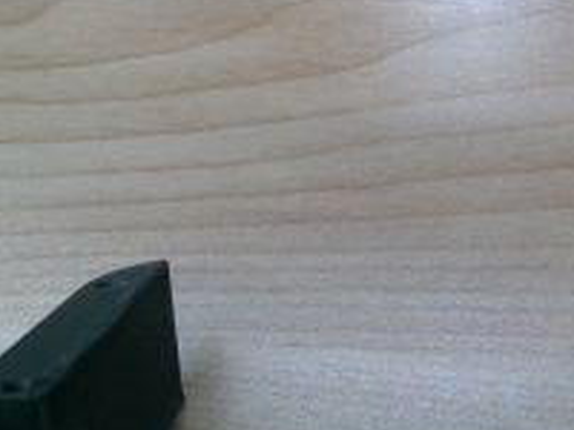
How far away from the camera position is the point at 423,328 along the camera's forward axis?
10.3 centimetres

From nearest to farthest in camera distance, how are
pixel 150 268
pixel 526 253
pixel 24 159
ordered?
pixel 150 268 → pixel 526 253 → pixel 24 159

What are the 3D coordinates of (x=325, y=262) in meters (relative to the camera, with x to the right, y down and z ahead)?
(0.007, 0.009, 0.113)

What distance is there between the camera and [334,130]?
129 millimetres

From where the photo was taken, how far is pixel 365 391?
9.9 cm

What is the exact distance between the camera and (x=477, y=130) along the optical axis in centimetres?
12.4

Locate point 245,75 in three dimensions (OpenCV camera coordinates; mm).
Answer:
(-8, -30, 139)

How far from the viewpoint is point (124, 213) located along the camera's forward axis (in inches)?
4.87

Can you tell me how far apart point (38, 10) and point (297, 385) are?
0.11m

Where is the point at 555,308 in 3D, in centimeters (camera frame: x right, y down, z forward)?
(4.6, 1.6, 10.2)

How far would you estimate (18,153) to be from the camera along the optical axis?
0.13 meters

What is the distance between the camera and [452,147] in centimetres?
12.3

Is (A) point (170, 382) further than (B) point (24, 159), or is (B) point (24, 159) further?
(B) point (24, 159)

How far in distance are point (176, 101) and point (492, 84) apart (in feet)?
0.22

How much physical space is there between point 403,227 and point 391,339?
0.073 feet

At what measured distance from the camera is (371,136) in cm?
12.7

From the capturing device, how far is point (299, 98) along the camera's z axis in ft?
0.44

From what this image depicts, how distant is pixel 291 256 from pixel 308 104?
0.04 meters

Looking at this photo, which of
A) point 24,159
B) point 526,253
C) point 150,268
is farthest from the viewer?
point 24,159

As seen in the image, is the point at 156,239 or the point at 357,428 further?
the point at 156,239

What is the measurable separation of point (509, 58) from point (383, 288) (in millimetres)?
62

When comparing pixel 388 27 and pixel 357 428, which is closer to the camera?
pixel 357 428

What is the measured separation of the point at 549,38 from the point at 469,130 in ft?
0.11
